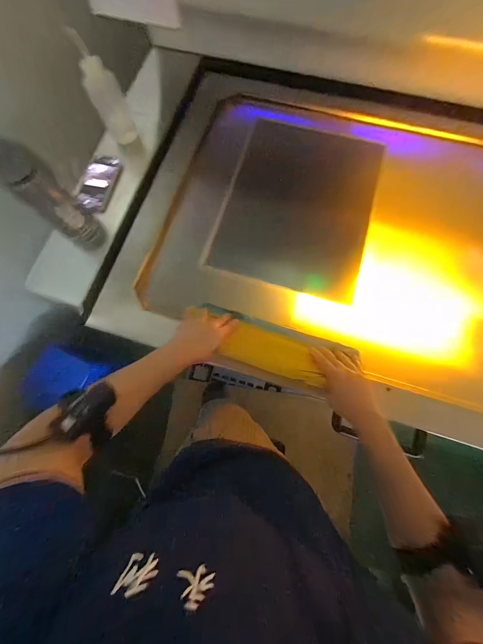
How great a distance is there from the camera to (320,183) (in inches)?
35.89

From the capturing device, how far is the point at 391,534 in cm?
37.8

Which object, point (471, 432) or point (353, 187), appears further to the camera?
point (471, 432)

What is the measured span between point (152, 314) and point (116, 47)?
33.09 inches

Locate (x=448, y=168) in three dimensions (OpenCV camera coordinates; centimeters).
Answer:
(79.6, -58.9, 97.7)

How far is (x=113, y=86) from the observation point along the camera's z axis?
2.008 feet

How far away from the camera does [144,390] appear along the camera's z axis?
44.9 cm

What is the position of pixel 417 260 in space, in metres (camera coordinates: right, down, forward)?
(0.829, -0.289, 1.200)

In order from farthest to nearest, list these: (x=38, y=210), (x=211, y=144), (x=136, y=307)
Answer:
(x=211, y=144) → (x=136, y=307) → (x=38, y=210)

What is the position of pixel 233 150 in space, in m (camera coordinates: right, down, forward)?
(-0.025, -0.524, 0.778)

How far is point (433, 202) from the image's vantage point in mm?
1067

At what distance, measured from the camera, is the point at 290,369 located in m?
0.54

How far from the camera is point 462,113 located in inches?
34.53

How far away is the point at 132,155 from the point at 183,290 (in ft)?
1.42

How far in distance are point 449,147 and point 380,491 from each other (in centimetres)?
121.2

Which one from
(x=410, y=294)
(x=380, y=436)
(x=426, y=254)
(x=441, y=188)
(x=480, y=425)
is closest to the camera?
(x=380, y=436)

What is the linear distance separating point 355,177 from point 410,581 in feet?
3.16

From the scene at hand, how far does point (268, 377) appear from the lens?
0.55m

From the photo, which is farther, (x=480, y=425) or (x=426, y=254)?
(x=426, y=254)

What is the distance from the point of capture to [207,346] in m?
0.53

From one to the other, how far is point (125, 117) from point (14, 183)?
1.187 ft

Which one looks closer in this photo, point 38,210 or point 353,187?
point 38,210

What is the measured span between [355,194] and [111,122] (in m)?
0.76
